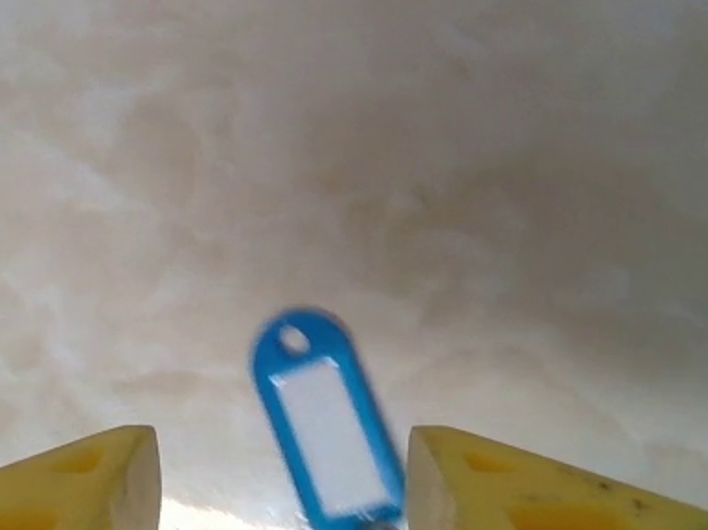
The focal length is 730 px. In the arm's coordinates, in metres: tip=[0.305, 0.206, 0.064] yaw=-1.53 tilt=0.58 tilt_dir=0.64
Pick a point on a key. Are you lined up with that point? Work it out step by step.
Key: at (326, 429)
Where the gripper would land: (375, 369)
Error right in the image: about -0.011 m
Error up in the image: about -0.014 m
Image right, in the arm's axes = (cos(yaw), sin(yaw)) = (cos(-1.53), sin(-1.53)) = (0.041, -0.999)
Image up, in the arm's axes = (-sin(yaw), cos(yaw)) = (0.999, 0.041)
Move = error right * image right + error up * image up = -0.011 * (0.041, -0.999) + (-0.014) * (0.999, 0.041) = (-0.014, 0.010) m
Goal = tip + move = (0.305, 0.206) + (-0.014, 0.010) = (0.291, 0.216) m
Length of the move = sqrt((-0.014)^2 + 0.010^2) = 0.017 m
Lined up (within 0.02 m)? 0.017 < 0.02, so yes
